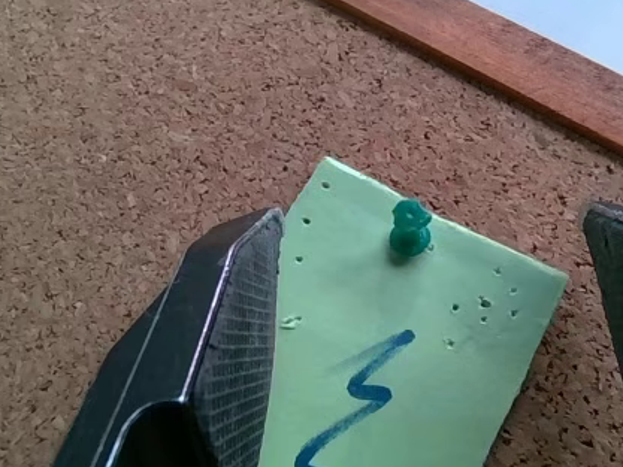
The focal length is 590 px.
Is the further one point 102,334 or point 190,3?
point 190,3

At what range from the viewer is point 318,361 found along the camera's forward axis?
10.2 cm

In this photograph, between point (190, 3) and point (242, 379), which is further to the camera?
point (190, 3)

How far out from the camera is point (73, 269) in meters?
0.11

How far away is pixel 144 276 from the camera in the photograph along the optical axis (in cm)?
11.2

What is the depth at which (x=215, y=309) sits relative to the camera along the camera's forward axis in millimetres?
70

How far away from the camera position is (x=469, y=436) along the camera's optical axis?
3.75 inches

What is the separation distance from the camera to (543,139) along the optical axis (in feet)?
0.39

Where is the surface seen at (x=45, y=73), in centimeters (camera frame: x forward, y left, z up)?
(13.4, 6.0, 3.6)

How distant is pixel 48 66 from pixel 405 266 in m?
0.09

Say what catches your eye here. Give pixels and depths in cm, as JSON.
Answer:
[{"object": "green note", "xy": [390, 437], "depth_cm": 9.6}]

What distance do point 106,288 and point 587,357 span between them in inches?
3.42

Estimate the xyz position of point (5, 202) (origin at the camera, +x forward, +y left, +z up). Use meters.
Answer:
(0.121, 0.061, 0.006)

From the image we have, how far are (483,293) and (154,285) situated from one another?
0.196ft

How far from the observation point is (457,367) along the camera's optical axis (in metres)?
0.10

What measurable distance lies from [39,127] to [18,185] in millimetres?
14

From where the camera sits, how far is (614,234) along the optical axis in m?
0.09

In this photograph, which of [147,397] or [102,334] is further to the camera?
[102,334]
